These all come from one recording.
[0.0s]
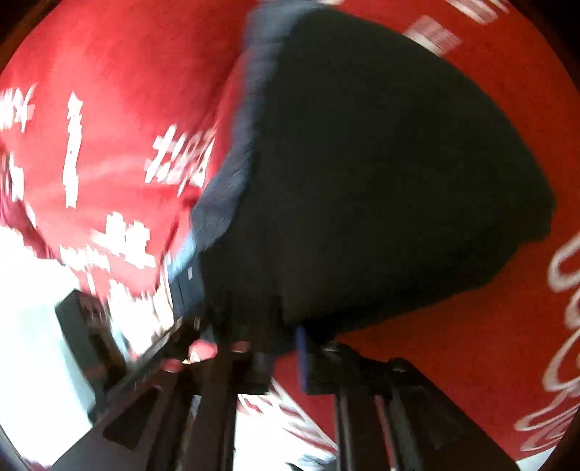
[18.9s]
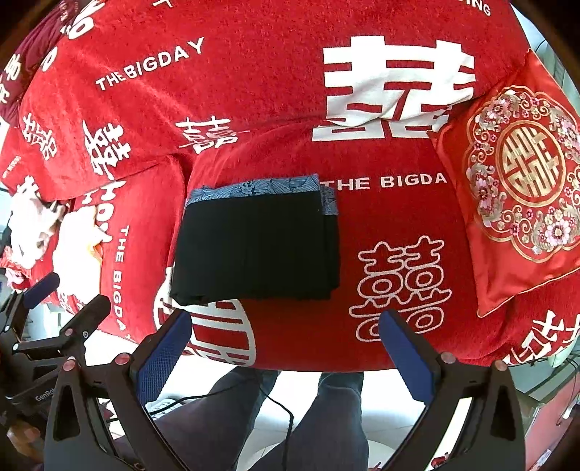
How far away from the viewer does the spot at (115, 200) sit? about 53.1 centimeters
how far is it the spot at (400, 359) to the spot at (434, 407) about 4.1 centimeters
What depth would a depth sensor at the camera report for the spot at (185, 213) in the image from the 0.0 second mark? about 44.9 centimeters
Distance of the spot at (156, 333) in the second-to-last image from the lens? about 99.7 centimeters
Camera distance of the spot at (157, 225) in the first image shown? about 45.8 centimeters
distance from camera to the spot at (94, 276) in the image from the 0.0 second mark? about 78.9 centimeters
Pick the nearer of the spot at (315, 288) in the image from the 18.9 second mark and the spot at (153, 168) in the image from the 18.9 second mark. the spot at (315, 288) in the image from the 18.9 second mark
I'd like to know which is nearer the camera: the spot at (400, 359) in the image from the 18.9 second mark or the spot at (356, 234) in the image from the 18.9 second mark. the spot at (400, 359) in the image from the 18.9 second mark
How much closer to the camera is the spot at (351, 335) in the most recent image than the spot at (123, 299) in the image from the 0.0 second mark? 68.6 centimeters
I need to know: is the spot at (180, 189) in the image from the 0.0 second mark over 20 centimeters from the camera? yes
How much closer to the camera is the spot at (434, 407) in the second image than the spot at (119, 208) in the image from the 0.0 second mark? 32.8 centimeters
